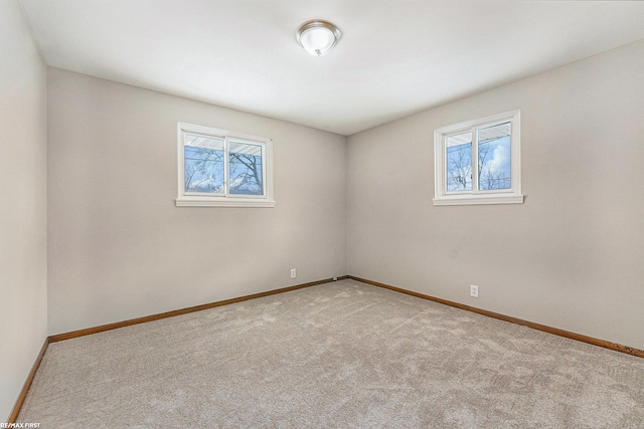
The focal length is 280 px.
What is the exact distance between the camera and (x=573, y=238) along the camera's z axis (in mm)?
2492

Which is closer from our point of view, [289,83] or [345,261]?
[289,83]

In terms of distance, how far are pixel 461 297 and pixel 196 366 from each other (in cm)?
281

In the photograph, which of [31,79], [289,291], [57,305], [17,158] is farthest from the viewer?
[289,291]

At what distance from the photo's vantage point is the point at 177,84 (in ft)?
9.43

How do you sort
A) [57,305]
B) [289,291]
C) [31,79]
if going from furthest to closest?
1. [289,291]
2. [57,305]
3. [31,79]

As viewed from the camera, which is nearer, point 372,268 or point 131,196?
point 131,196

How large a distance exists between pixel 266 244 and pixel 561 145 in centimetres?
336

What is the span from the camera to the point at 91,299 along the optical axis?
8.69ft

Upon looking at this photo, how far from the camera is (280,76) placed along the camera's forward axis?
2.73m

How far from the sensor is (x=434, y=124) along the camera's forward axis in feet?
11.6

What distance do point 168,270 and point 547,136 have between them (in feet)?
13.2

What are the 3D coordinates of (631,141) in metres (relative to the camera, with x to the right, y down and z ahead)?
(2.43, -0.58, 2.23)

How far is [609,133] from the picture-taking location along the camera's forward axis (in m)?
2.32

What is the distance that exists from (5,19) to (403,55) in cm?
255

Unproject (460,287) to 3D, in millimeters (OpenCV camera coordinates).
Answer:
(1608, 854, 3301)

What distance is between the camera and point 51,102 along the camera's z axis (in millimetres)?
2482

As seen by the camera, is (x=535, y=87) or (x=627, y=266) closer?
(x=627, y=266)

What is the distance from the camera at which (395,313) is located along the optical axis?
10.2 ft

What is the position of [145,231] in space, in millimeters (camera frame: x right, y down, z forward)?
(-1827, 177, 2938)

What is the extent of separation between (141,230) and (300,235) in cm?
204

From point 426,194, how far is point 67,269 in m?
3.86

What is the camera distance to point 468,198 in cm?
323
